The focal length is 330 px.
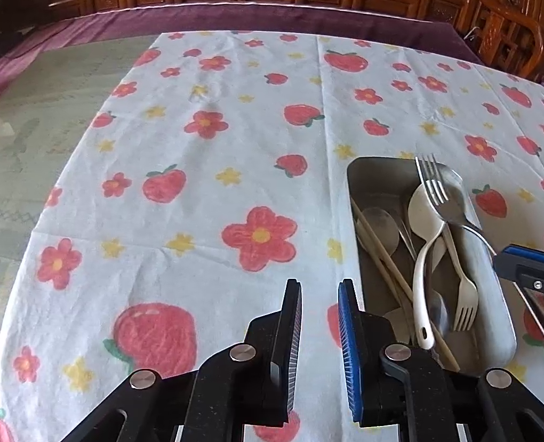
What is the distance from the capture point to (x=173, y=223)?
315 mm

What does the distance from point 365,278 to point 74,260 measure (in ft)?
0.928

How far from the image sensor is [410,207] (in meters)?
0.314

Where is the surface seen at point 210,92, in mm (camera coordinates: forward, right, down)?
(449, -94, -185)

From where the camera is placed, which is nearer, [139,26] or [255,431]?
[255,431]

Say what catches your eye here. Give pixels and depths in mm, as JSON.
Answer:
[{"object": "white plastic fork", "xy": [463, 299], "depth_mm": 243}, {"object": "grey metal tray", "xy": [496, 294], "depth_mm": 218}, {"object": "metal spoon", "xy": [380, 219], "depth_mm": 299}, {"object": "white spoon", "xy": [423, 219], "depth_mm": 293}]

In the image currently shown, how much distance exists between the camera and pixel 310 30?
854 mm

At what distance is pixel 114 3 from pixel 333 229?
4.590 feet

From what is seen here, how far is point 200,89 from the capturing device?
0.453 metres

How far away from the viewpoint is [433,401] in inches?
2.26

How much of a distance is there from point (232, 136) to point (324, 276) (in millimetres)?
207

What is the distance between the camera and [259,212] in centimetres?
32.4

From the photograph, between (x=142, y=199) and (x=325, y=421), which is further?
(x=142, y=199)

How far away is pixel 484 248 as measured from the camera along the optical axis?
24.0 centimetres

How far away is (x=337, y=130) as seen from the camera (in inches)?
15.75

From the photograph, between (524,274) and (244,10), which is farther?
(244,10)

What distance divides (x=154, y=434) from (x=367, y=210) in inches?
11.03

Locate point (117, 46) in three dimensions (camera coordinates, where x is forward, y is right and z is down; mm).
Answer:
(570, -342, -358)
